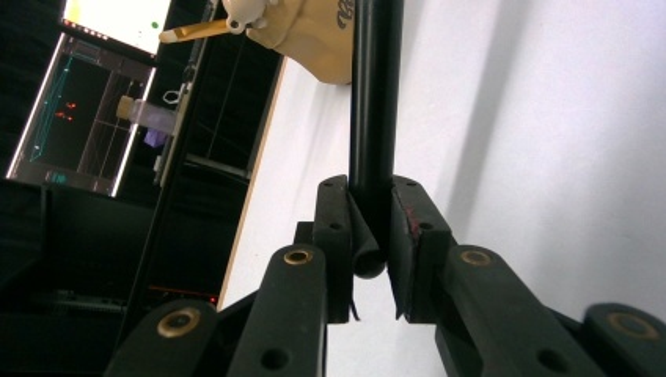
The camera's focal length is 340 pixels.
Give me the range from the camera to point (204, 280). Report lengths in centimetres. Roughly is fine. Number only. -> 174
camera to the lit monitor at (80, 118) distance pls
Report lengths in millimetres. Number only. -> 1330
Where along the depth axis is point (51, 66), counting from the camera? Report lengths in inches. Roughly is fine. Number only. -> 51
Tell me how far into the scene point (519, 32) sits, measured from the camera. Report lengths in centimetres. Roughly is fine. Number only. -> 14
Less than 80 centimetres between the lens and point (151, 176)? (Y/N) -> N
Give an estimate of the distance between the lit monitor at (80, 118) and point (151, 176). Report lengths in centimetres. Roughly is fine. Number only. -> 44
